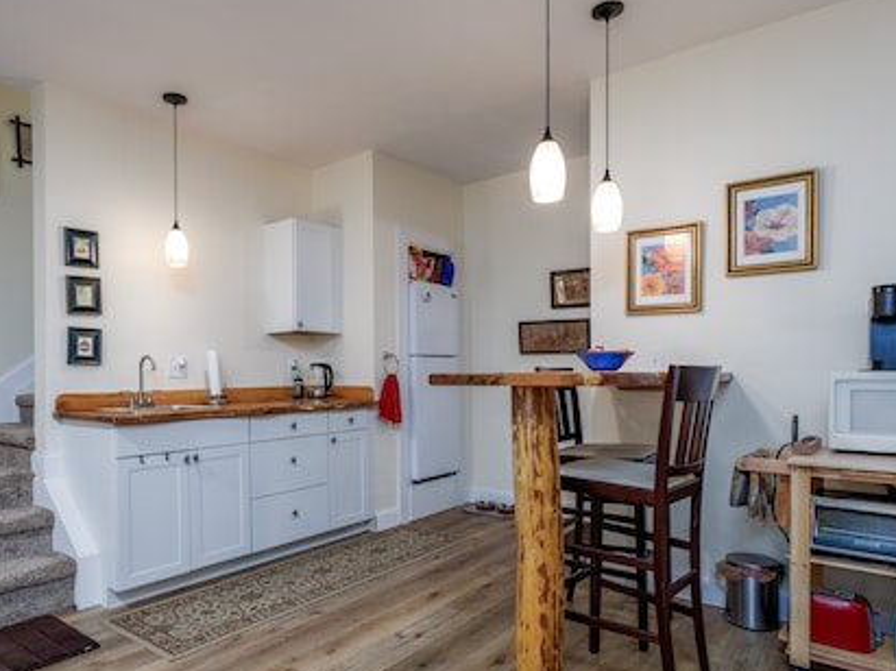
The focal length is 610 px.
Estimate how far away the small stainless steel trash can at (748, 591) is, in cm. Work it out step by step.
Endpoints: (752, 552), (752, 631)
Physical span ≈ 33.9 cm
Span in pixels = 631 - 552 = 79 px
Depth = focal length · physical span / span in pixels = 610 · 33.9 / 79 = 261.8 cm
